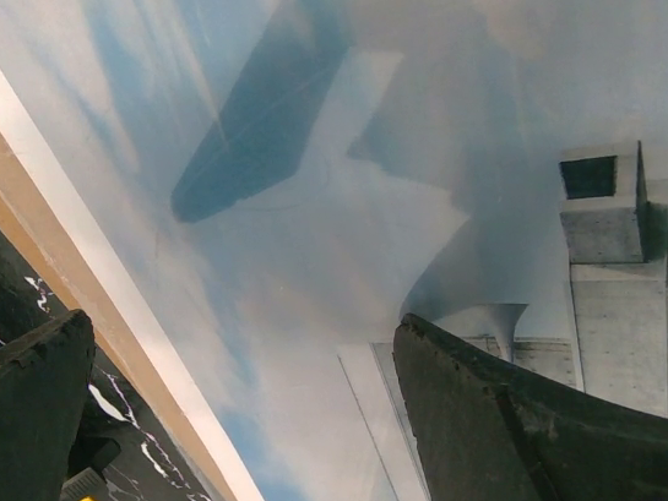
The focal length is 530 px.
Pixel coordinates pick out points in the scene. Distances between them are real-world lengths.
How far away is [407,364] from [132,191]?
0.296 ft

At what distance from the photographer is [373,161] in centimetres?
12.6

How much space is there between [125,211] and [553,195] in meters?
0.113

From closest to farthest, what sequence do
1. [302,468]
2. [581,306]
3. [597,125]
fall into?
[597,125], [581,306], [302,468]

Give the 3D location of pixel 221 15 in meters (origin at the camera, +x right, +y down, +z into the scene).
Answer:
(-0.025, -0.051, 0.113)

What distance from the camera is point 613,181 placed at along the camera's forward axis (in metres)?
0.117

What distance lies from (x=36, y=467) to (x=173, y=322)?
8.0cm

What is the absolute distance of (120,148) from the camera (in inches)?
5.50

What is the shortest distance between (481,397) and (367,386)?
77mm

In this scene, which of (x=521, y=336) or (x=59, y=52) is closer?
(x=59, y=52)

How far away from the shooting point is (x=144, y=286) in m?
0.171

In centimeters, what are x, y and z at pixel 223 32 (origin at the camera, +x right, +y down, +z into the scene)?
(-2.4, -4.8, 11.5)

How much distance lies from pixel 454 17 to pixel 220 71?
5.1cm

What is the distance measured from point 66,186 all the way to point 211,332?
0.067 m

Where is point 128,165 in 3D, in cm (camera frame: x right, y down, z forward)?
(-5.8, -2.4, 14.3)

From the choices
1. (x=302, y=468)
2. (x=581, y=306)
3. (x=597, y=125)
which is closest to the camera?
(x=597, y=125)

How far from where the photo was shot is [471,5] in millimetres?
103

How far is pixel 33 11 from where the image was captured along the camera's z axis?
0.397ft

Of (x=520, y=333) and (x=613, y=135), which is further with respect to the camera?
(x=520, y=333)

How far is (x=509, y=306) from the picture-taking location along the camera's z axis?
0.141m

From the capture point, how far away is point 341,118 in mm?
122

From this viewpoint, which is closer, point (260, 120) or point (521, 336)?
point (260, 120)

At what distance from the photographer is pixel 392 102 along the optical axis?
0.117 metres
